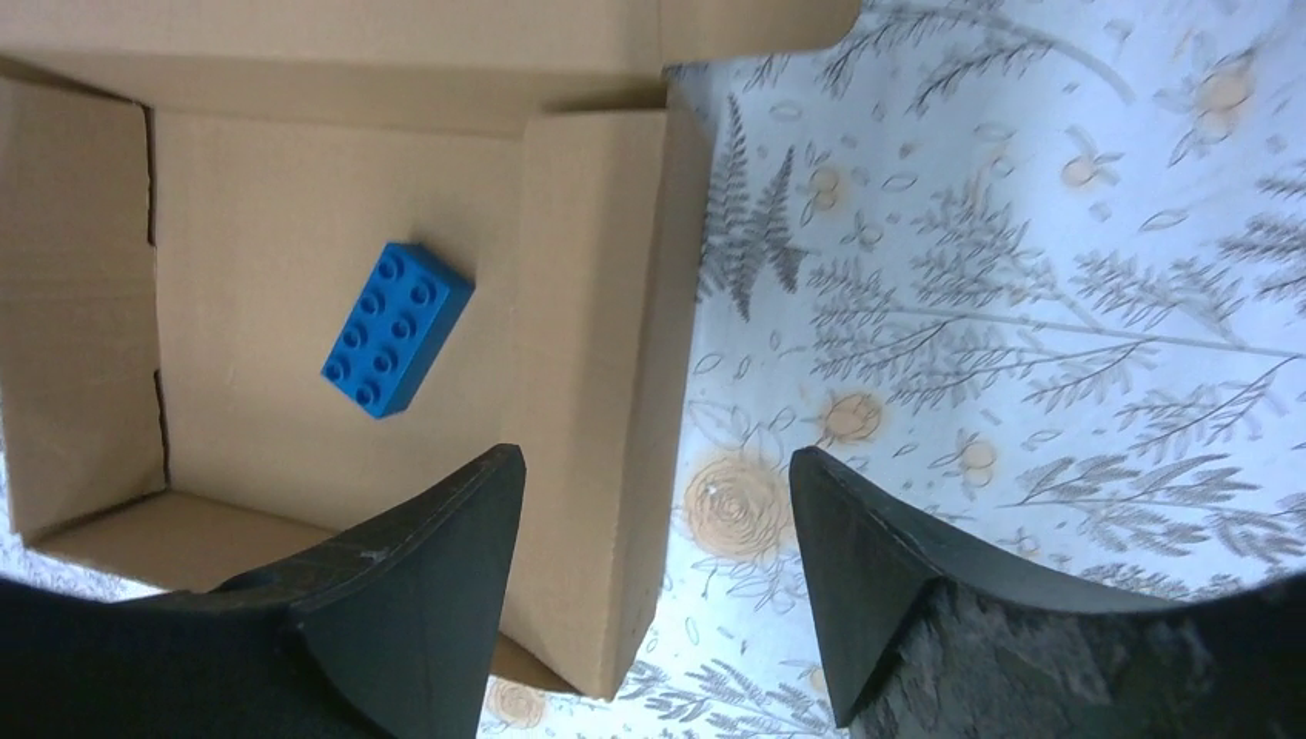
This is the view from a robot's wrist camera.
- With fingers that open to 6.5 cm, is the small blue brick at pixel (415, 296) too wide for the gripper to close around it?
- Nope.
- In this photo, would you say the small blue brick at pixel (415, 296) is down or up from the box at pixel (464, 127)?
- Down.
